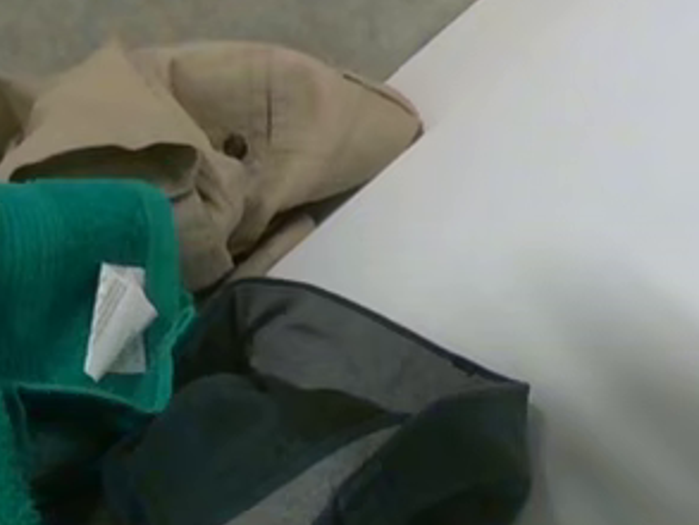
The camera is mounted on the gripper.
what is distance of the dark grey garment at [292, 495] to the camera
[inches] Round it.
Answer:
9 in
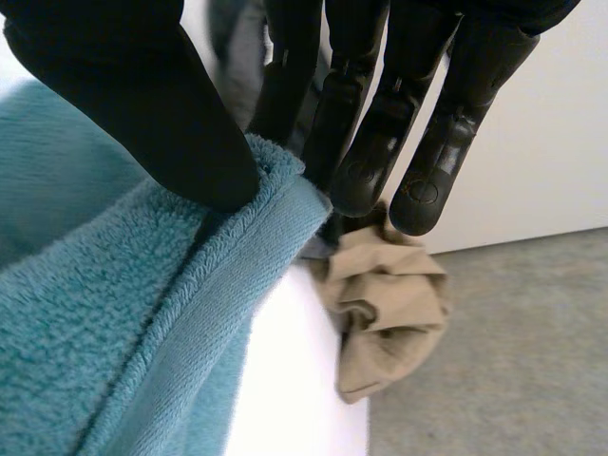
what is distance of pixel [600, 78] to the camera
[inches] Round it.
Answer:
21 in
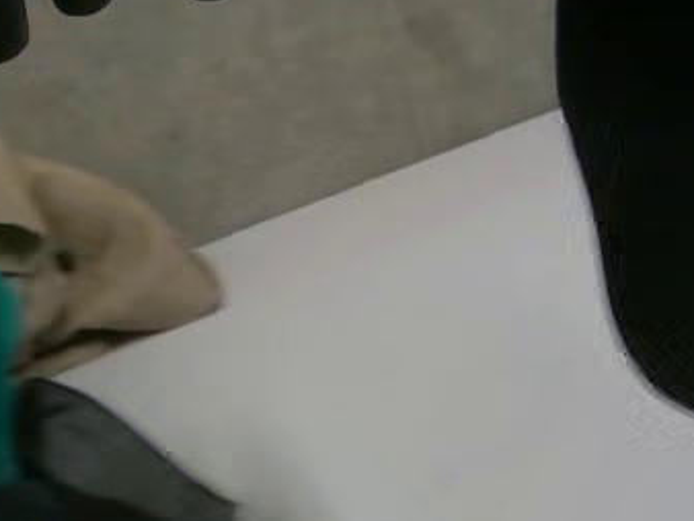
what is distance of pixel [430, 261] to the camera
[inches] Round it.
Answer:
21 in
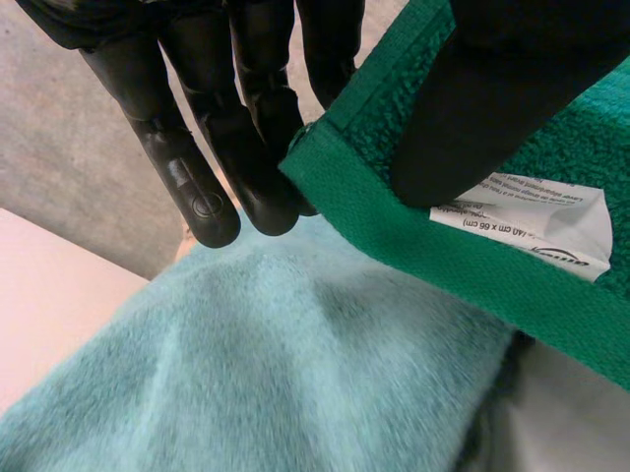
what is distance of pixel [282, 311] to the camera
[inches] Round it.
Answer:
7 in
